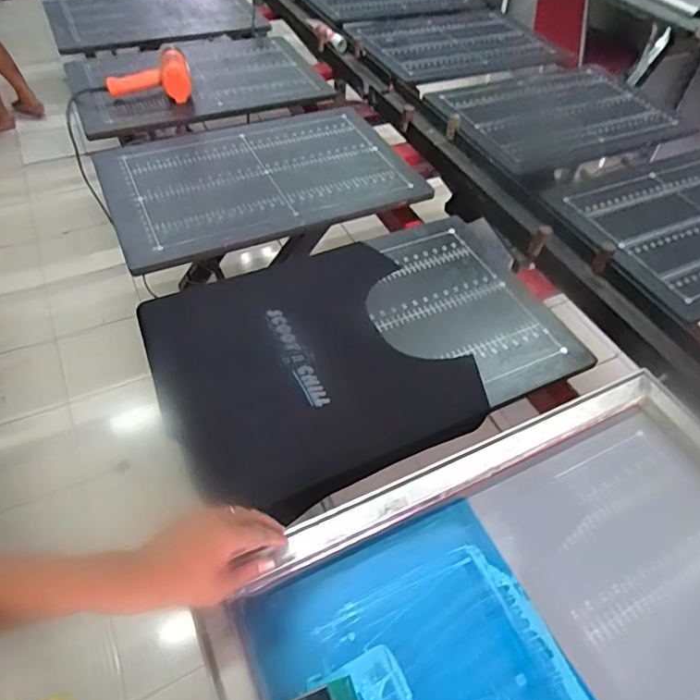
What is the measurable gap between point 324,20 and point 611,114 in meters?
0.80

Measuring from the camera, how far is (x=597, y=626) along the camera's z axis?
0.53 m

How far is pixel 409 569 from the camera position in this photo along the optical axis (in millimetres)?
568

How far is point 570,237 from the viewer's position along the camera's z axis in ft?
2.85

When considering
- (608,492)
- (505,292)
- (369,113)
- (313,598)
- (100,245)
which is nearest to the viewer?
(313,598)

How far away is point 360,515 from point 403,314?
34.1 cm

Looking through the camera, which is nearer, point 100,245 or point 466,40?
point 466,40

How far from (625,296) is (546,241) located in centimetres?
15.9

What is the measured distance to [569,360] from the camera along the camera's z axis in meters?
0.76

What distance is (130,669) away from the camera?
1113 mm

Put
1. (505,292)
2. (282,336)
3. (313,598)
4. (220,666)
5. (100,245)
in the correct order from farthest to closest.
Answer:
(100,245) → (505,292) → (282,336) → (313,598) → (220,666)

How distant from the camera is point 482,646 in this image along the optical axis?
0.52 m

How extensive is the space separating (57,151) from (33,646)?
1917 mm

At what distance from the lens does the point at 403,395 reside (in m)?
0.78

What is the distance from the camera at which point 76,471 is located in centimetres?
151.8

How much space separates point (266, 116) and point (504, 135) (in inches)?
22.17

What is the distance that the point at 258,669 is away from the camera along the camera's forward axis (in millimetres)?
501

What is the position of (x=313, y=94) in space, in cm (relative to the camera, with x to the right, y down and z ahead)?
(-8.8, -62.2, 127.3)

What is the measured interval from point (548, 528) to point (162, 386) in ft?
1.87

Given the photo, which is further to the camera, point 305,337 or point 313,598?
point 305,337

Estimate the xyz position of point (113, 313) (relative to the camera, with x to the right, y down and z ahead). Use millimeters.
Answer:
(-802, -125, 1790)

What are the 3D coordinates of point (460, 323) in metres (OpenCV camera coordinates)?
(0.174, -0.042, 0.806)

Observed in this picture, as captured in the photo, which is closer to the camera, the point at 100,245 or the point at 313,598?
the point at 313,598
